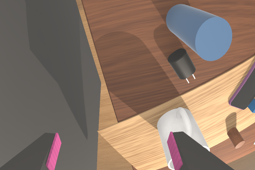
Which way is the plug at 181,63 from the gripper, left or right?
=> right
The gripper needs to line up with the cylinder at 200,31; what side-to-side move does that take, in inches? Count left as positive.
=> -3.2
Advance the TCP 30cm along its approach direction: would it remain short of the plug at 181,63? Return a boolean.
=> False
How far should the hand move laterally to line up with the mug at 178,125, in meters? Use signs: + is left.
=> -0.114
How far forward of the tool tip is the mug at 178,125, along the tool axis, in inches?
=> 5.1
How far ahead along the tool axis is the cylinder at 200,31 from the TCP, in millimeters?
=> 77
